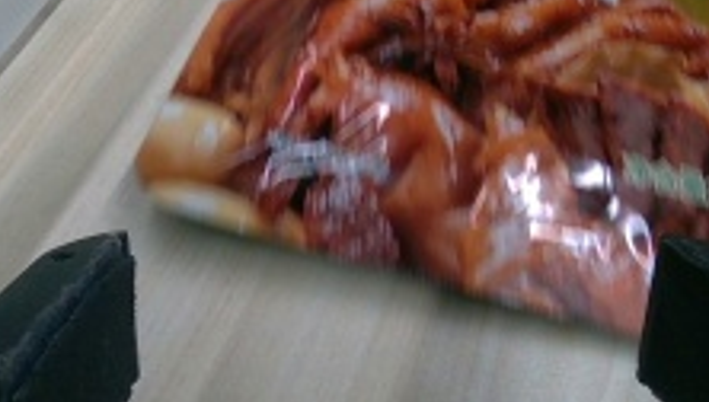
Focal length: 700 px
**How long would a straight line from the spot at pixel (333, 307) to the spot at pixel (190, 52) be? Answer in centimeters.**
The distance from the spot at pixel (333, 307) to the spot at pixel (190, 52) is 7.2 centimeters.

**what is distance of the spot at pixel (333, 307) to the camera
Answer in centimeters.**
Seen from the camera, the spot at pixel (333, 307) lies at a depth of 13.9 centimeters.

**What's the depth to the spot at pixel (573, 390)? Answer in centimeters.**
The spot at pixel (573, 390) appears at a camera distance of 13.8 centimeters.

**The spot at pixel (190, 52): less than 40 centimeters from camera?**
Yes

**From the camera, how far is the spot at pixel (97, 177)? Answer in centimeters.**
The z-distance from the camera to the spot at pixel (97, 177) is 14.5 centimeters.

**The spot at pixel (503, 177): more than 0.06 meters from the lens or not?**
Yes

